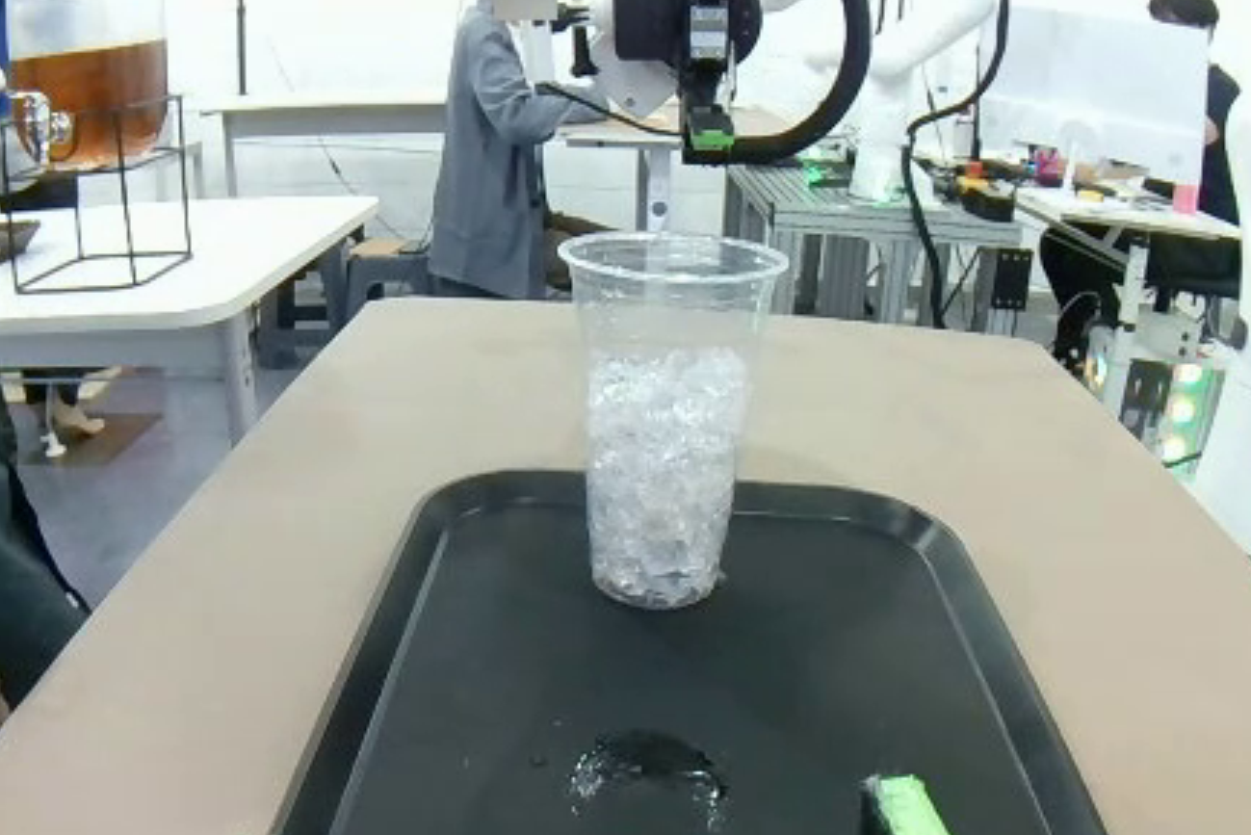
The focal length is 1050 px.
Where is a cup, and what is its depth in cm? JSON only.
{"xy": [674, 307], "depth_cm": 37.5}
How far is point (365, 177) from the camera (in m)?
3.471
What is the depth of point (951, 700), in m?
0.389
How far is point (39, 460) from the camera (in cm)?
278.3
